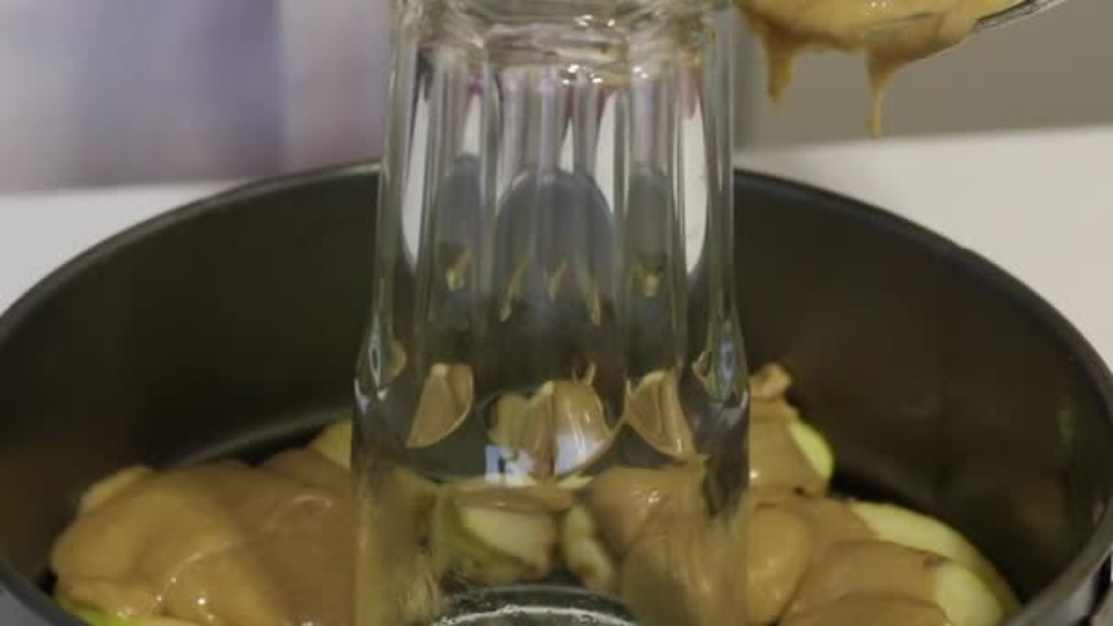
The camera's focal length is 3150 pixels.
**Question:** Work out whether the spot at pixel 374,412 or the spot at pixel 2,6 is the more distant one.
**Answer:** Comparing the spot at pixel 2,6 and the spot at pixel 374,412, the more distant object is the spot at pixel 2,6.

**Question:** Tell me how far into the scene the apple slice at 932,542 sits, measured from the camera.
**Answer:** The camera is separated from the apple slice at 932,542 by 0.787 m.

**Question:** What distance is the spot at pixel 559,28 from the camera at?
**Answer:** The estimated depth of the spot at pixel 559,28 from the camera is 0.666 m.

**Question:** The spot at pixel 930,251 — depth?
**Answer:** The distance from the camera to the spot at pixel 930,251 is 0.779 m.

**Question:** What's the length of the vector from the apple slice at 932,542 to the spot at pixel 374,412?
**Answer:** The spot at pixel 374,412 lies at a distance from the apple slice at 932,542 of about 0.158 m.

